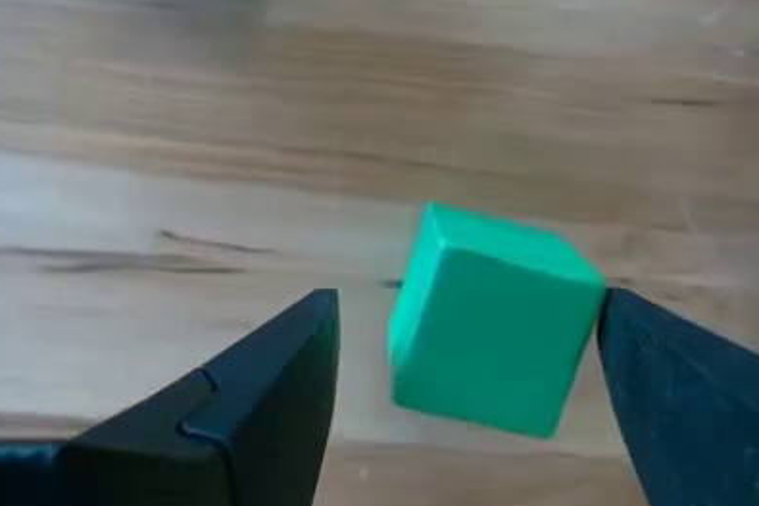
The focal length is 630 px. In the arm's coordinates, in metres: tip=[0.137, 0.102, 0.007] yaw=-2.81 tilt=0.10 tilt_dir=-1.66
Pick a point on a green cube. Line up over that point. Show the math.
Green cube: at (502, 287)
Going straight down, the gripper lands at: (479, 311)
Offset right in the image ≈ 0.003 m
Offset up in the image ≈ 0.008 m
Image right, in the arm's axes = (cos(yaw), sin(yaw)) = (cos(-2.81), sin(-2.81)) = (-0.946, -0.326)
Image up, in the arm's axes = (-sin(yaw), cos(yaw)) = (0.326, -0.946)
Move = offset right × image right + offset up × image up = 0.003 × (-0.946, -0.326) + 0.008 × (0.326, -0.946) = (0.000, -0.009) m
New position = tip + move = (0.137, 0.102) + (0.000, -0.009) = (0.137, 0.093) m
Distance to move = √(0.000² + (-0.009)²) = 0.009 m
Already lined up (within 0.02 m)? 0.009 < 0.02, so yes
